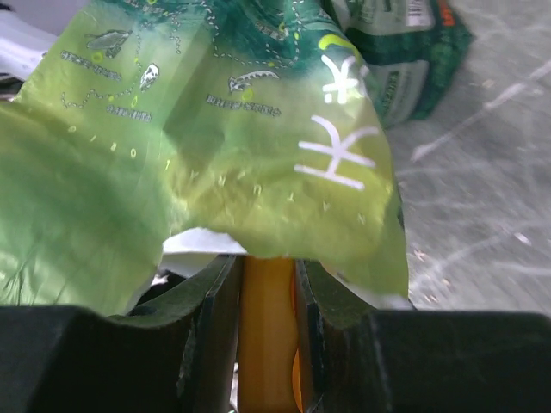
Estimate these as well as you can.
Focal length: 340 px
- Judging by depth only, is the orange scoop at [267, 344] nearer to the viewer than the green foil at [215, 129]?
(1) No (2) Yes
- 2
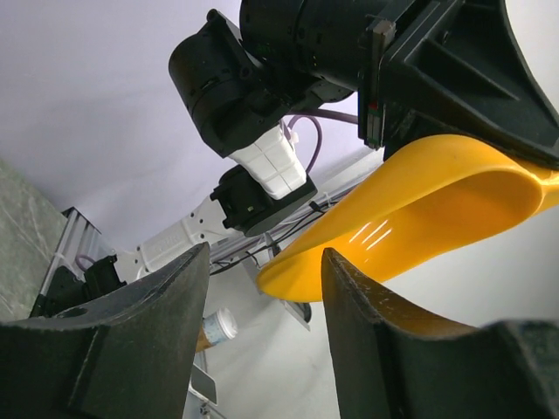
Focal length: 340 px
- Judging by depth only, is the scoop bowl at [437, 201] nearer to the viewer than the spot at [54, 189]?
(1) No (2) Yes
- 2
